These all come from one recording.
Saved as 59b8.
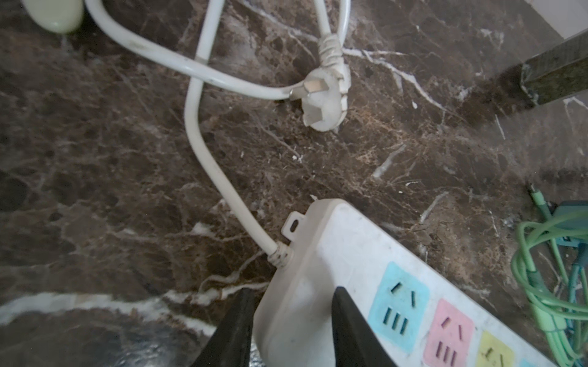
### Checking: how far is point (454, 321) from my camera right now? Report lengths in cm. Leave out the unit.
12.1

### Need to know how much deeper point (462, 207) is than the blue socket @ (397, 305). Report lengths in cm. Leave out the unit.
7.1

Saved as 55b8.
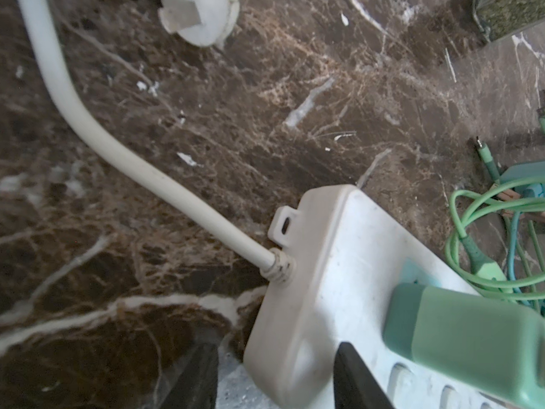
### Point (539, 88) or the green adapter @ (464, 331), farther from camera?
point (539, 88)

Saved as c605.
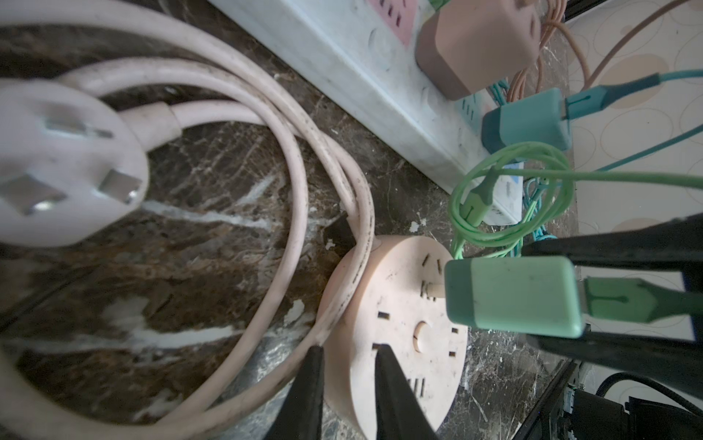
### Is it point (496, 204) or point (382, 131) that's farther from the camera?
point (496, 204)

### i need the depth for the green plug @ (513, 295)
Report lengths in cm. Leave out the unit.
9.1

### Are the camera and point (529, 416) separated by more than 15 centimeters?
Yes

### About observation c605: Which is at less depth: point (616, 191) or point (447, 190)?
point (447, 190)

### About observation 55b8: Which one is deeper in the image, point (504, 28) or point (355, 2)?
point (504, 28)

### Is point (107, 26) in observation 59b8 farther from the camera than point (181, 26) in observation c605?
Yes

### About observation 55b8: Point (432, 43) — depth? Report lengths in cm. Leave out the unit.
20.7

